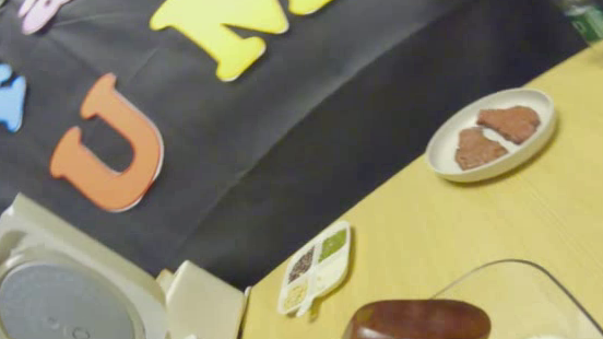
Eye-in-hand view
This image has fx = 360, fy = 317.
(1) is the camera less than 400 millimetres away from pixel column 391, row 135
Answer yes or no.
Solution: No
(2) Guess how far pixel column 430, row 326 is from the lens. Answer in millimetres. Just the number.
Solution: 60
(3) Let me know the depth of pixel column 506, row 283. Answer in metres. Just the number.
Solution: 0.247
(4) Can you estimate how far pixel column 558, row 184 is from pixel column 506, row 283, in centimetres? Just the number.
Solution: 13.8
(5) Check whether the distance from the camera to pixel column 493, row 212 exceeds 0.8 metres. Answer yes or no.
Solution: No
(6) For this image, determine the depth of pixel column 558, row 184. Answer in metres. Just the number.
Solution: 0.287
